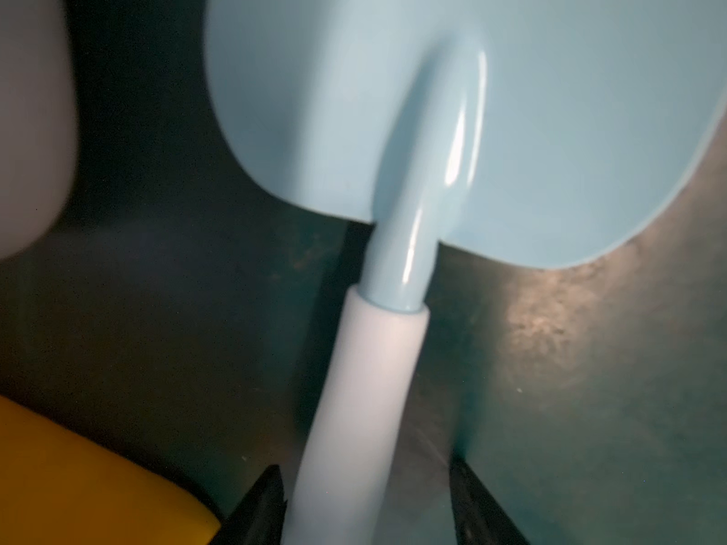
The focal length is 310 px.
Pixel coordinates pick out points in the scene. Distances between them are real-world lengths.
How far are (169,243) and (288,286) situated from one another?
3.3cm

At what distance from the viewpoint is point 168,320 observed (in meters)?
0.091

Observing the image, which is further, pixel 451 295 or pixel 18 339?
pixel 18 339

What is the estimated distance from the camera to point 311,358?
0.285 ft

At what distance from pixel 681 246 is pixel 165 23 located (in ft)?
0.335

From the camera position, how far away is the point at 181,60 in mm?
60

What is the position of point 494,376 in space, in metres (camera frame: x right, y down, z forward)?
(0.034, 0.025, 0.077)

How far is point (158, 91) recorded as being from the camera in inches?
2.49

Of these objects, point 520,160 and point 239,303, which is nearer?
point 520,160

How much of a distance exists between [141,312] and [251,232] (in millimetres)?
48

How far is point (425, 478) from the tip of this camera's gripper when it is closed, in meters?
0.022

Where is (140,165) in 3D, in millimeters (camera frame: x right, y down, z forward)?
(-51, -23, 72)

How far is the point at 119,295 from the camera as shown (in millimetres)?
91

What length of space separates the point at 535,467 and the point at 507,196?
0.079 m

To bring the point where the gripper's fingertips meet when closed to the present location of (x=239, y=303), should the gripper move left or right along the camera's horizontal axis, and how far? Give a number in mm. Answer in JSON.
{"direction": "left", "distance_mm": 35}

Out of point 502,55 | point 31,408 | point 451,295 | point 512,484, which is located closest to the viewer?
point 502,55

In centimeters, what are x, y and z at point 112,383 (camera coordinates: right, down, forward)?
(-8.9, 3.7, 10.7)

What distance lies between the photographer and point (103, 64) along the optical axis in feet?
0.206

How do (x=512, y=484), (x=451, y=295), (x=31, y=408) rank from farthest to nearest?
(x=31, y=408)
(x=512, y=484)
(x=451, y=295)

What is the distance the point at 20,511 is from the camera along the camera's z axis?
8.8cm

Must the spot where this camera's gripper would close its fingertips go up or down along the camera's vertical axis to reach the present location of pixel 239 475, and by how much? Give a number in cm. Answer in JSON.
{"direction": "down", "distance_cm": 1.9}

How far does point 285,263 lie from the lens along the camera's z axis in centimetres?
7.5

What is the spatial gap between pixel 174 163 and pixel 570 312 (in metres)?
0.094

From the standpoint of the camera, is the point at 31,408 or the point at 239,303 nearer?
the point at 239,303

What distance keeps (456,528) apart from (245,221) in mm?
97

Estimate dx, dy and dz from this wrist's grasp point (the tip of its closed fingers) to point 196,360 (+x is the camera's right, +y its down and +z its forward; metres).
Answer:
(-0.054, -0.029, 0.003)

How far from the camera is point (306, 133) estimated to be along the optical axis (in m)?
0.057
